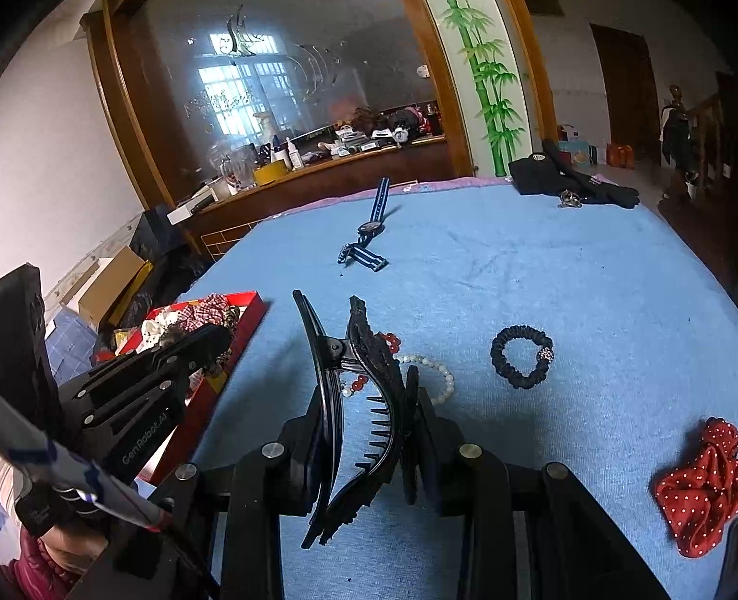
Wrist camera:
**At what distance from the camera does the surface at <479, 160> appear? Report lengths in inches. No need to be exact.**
31 in

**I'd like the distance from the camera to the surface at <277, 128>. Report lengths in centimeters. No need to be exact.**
92 cm

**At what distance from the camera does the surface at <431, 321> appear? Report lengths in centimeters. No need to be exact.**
27 cm

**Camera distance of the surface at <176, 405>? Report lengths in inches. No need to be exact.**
4 in

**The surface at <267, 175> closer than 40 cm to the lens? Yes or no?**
No

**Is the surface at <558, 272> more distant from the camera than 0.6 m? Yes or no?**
No

